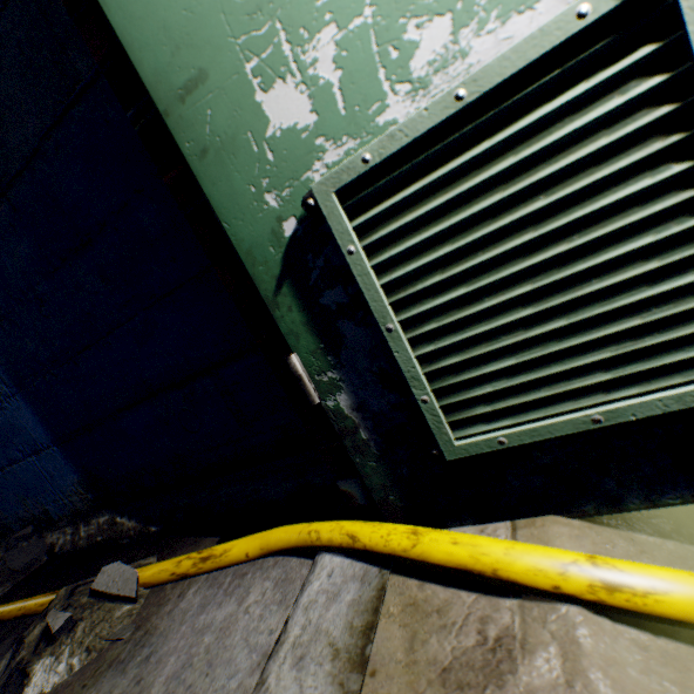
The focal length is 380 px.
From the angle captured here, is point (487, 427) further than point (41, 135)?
No

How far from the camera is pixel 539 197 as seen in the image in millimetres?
620

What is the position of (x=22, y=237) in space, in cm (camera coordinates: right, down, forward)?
(-133, -45, 153)

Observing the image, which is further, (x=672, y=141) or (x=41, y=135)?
(x=41, y=135)

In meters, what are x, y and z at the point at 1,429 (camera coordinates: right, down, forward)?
(-1.97, 0.47, 2.10)

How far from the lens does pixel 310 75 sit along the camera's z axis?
2.23 feet

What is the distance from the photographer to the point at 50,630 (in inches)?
48.9

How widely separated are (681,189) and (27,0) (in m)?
1.81

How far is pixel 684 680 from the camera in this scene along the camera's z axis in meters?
0.54

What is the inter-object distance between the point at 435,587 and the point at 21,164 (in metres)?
1.94

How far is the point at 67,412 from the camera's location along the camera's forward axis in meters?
1.84

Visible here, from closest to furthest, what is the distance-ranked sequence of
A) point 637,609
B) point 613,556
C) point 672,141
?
1. point 672,141
2. point 637,609
3. point 613,556

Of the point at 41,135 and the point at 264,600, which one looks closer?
the point at 264,600

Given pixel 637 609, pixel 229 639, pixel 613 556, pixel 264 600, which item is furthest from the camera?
pixel 264 600

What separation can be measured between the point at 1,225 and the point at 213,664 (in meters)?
1.81

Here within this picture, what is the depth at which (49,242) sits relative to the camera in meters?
1.49

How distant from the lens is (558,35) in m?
0.54

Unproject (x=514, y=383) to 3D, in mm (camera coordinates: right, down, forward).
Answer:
(322, 72, 729)

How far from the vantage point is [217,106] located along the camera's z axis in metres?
0.75

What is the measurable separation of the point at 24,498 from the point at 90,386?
1.29m

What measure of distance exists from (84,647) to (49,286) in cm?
135

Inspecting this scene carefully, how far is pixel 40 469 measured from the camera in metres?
2.12

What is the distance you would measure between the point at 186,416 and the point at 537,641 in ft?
4.60
